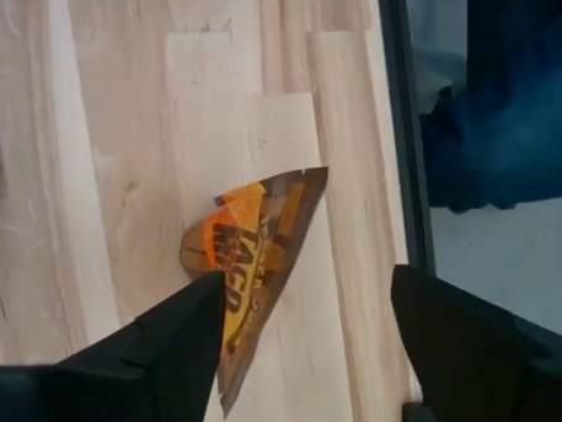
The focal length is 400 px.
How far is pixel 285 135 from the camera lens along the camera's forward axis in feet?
0.810

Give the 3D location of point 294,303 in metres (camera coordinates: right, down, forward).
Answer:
(0.008, 0.058, 0.251)

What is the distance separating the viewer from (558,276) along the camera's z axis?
1.294 m

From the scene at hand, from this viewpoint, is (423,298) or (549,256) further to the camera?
(549,256)

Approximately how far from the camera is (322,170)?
0.127 meters

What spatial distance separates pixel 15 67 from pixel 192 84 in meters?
0.092

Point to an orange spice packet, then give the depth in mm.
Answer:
[247,258], 156 mm

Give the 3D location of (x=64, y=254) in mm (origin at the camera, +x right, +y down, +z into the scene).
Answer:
(-118, 24, 213)

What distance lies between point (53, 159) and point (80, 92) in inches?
1.53

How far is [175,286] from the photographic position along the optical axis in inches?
9.05

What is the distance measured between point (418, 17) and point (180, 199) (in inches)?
41.42

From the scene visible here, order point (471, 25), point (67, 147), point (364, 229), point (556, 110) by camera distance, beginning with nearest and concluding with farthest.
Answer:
1. point (67, 147)
2. point (364, 229)
3. point (556, 110)
4. point (471, 25)

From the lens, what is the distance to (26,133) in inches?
8.14

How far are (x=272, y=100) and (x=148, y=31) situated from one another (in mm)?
80

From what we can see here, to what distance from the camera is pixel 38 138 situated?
0.208 m

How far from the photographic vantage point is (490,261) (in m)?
1.213

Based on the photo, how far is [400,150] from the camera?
269mm

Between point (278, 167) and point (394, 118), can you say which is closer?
point (278, 167)
